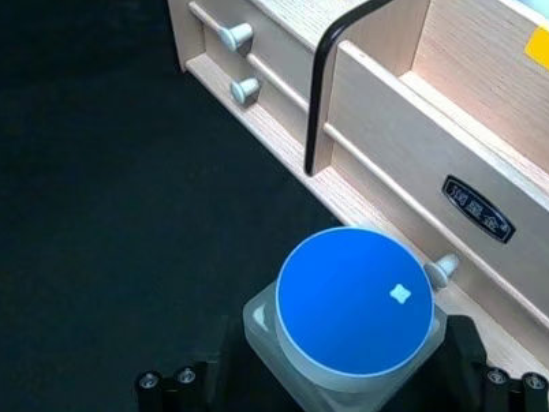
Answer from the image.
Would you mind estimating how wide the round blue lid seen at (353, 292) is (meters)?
0.052
